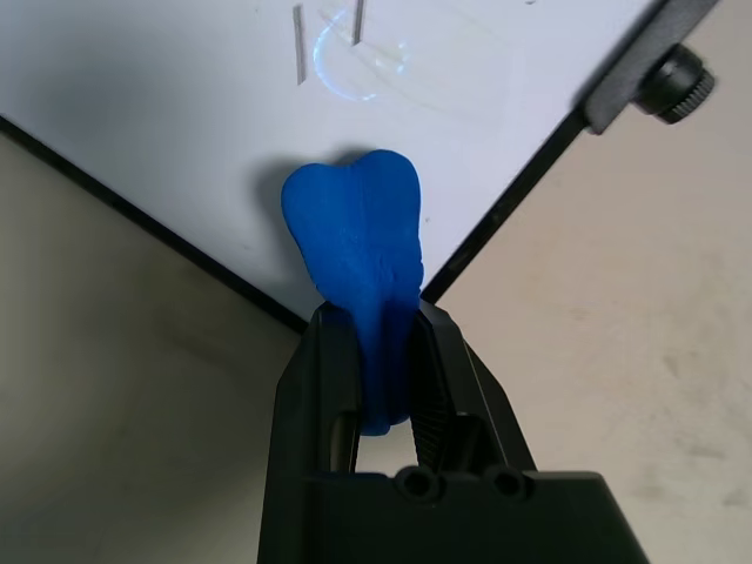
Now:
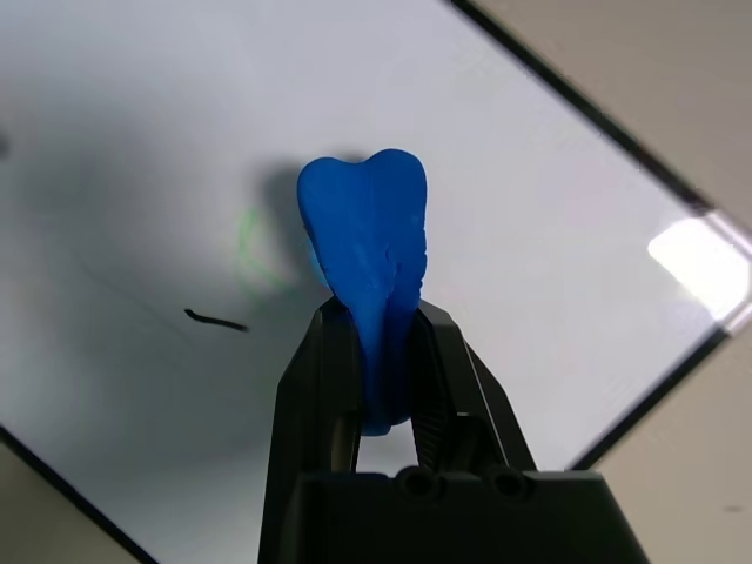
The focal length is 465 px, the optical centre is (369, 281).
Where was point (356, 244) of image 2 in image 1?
moved
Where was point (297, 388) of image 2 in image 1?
on the gripper
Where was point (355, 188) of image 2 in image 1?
moved
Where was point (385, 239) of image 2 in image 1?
moved
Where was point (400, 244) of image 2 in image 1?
moved
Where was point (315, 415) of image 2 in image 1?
on the gripper
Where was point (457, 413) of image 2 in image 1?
on the gripper
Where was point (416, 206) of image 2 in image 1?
moved
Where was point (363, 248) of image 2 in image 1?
moved
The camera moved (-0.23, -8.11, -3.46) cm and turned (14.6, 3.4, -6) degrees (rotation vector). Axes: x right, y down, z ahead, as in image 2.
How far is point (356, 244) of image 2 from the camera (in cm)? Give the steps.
In image 1: it moved, so can't triangulate
Depth ≈ 11.4 cm
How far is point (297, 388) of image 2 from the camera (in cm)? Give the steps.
In image 1: it moves with the camera, so can't triangulate
Depth ≈ 9.0 cm
